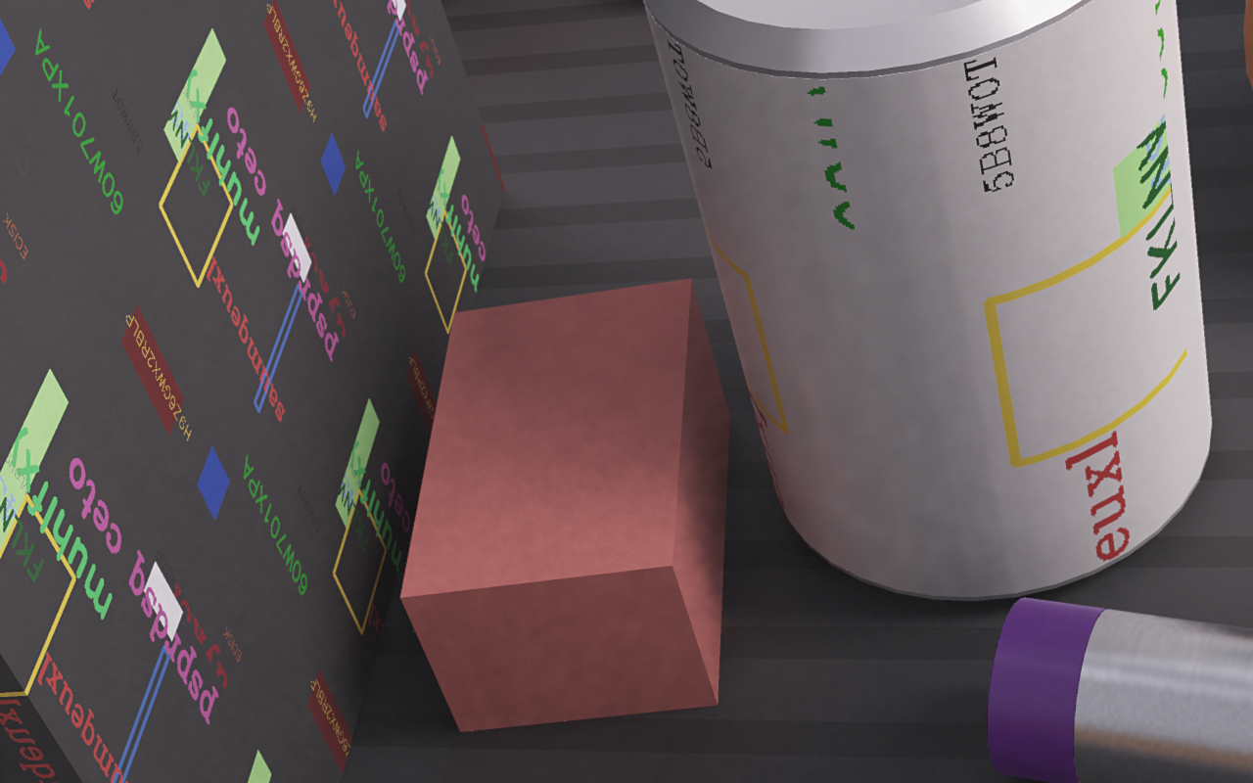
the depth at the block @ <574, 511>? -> Estimated at 342 millimetres.
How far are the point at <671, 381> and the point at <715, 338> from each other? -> Straight line: 59 millimetres.
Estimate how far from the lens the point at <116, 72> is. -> Depth: 301 millimetres.
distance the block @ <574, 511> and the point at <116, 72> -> I get 97 millimetres.
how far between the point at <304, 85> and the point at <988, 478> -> Roughly 131 millimetres.
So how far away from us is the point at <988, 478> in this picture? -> Depth: 329 millimetres.
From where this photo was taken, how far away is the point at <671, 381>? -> Estimated at 359 millimetres.
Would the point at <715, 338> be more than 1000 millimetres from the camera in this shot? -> no
